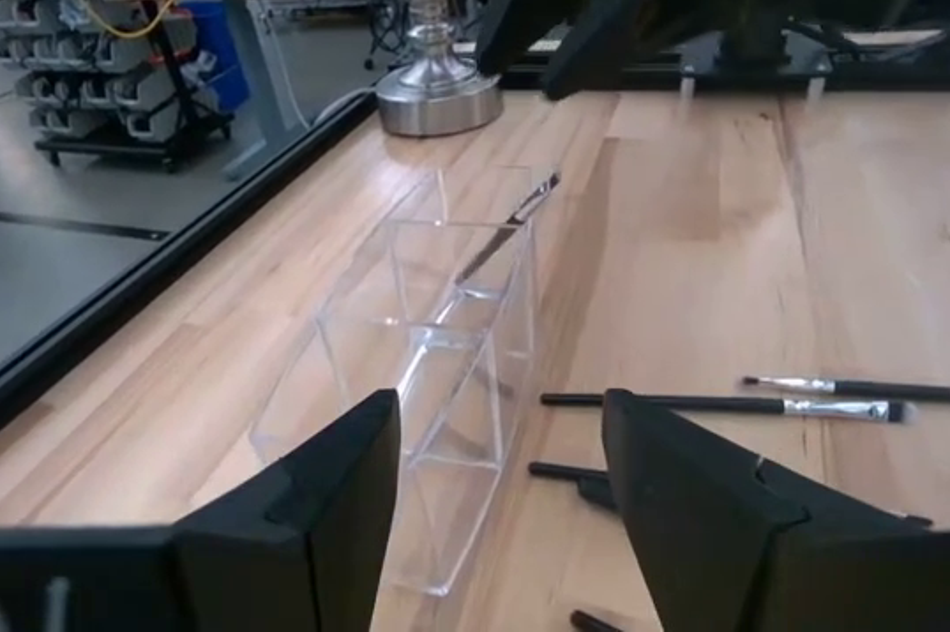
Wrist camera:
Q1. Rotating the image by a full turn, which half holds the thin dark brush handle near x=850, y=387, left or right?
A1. Right

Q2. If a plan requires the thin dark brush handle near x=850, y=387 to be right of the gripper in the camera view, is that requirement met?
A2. Yes

